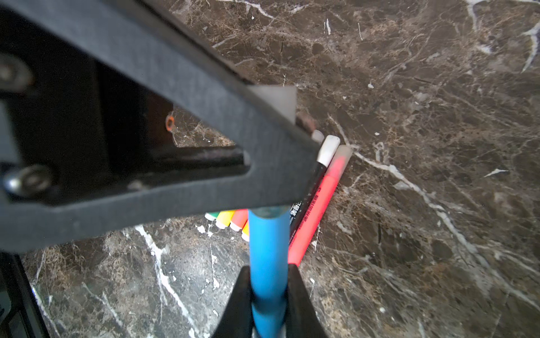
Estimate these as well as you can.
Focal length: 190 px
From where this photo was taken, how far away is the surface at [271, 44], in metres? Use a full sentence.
From the lens, the surface at [271, 44] is about 0.272 metres away.
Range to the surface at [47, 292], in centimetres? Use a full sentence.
Seen from the camera, the surface at [47, 292] lies at a depth of 25.3 centimetres.
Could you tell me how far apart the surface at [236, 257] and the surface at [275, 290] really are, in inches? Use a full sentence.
As the crow flies, the surface at [236, 257] to the surface at [275, 290] is 5.4 inches.
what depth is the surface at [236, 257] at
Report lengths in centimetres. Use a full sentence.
The depth of the surface at [236, 257] is 20.6 centimetres.
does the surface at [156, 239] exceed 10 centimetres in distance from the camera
yes
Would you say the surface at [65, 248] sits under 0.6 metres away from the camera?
yes
